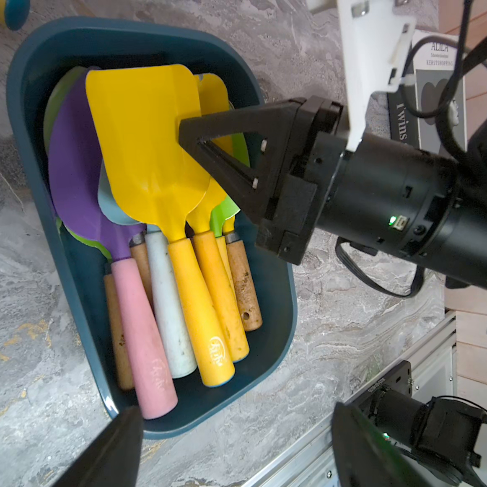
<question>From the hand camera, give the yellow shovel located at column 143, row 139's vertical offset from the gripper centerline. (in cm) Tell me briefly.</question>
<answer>7.1 cm up in the wrist view.</answer>
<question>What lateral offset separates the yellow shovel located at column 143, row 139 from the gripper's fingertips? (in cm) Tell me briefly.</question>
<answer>Looks like 5.6 cm left.</answer>
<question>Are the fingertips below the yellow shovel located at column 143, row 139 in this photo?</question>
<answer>Yes.</answer>
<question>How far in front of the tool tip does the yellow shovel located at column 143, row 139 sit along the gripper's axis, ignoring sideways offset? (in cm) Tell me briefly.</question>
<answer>11.8 cm forward.</answer>
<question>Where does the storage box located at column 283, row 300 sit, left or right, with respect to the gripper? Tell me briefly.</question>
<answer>Hmm, right.</answer>
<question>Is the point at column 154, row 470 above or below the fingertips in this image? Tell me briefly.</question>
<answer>In the image, the point at column 154, row 470 is below the fingertips.</answer>
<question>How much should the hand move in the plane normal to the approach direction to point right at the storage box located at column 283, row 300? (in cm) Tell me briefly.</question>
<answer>The gripper should go 4.2 cm right and 6.0 cm down.</answer>
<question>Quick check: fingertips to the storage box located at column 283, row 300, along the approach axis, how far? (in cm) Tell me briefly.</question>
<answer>14.8 cm forward.</answer>
